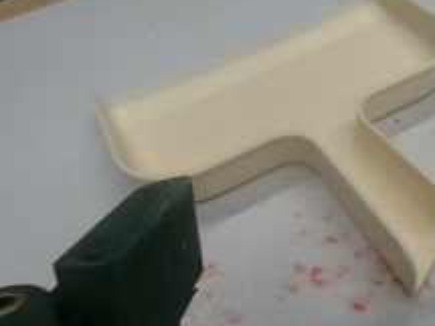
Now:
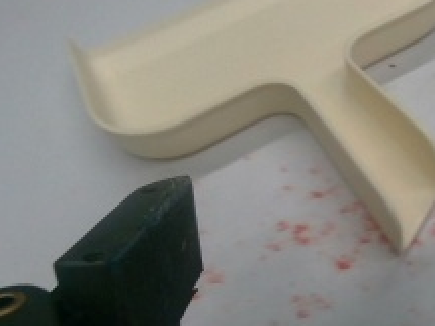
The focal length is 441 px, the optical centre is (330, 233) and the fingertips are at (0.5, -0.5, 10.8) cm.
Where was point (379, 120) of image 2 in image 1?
[387, 170]
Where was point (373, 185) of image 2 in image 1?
[385, 226]
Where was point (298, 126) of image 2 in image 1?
[311, 175]
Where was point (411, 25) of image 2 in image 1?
[415, 85]
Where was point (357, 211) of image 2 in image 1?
[370, 255]
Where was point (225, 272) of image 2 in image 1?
[245, 312]
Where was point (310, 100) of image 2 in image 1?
[324, 149]
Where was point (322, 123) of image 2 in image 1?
[335, 171]
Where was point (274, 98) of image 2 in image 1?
[288, 148]
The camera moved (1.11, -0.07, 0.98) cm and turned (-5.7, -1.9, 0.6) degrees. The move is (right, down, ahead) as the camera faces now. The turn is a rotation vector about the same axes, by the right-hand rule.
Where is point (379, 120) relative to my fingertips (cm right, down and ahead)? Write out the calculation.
Same point in image 1: (387, 170)
Lens distortion: small
With the camera's turn undone = (387, 170) rotated by (5.7, 1.9, -0.6) degrees = (402, 123)
Parallax in x = 402 − 379 = 23 px
Pixels from centre = 402 − 330 = 72 px
Depth = (focal length × move right − pixels from centre × move ahead) ÷ parallax = (441 × 1.11 − 72 × 0.98) ÷ 23 = (489.51 − 70.56) ÷ 23 = 418.95 ÷ 23 = 18.2 cm
Right of the camera = (x − centre x) × depth ÷ focal length = (379 − 330) × 18.2 ÷ 441 = 2.0 cm
Down from the camera = (y − centre y) × depth ÷ focal length = (120 − 233) × 18.2 ÷ 441 = -4.7 cm
From the fingertips = (right, down, depth) − fingertips = (2.0, -4.7, 18.2) − (0.5, -0.5, 10.8) = (1.5, -4.2, 7.4) cm
Would the fingertips close on that exact spot? no
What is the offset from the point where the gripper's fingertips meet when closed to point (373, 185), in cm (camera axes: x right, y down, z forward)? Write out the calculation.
Same point in image 1: (385, 226)
Lens distortion: small
With the camera's turn undone = (385, 226) rotated by (5.7, 1.9, -0.6) degrees = (400, 181)
Parallax in x = 400 − 373 = 27 px
Pixels from centre = 400 − 330 = 70 px
Depth = (focal length × move right − pixels from centre × move ahead) ÷ parallax = (441 × 1.11 − 70 × 0.98) ÷ 27 = (489.51 − 68.6) ÷ 27 = 420.91 ÷ 27 = 15.6 cm
Right of the camera = (x − centre x) × depth ÷ focal length = (373 − 330) × 15.6 ÷ 441 = 1.5 cm
Down from the camera = (y − centre y) × depth ÷ focal length = (185 − 233) × 15.6 ÷ 441 = -1.7 cm
From the fingertips = (right, down, depth) − fingertips = (1.5, -1.7, 15.6) − (0.5, -0.5, 10.8) = (1.0, -1.2, 4.8) cm
Would the fingertips close on that exact spot? no
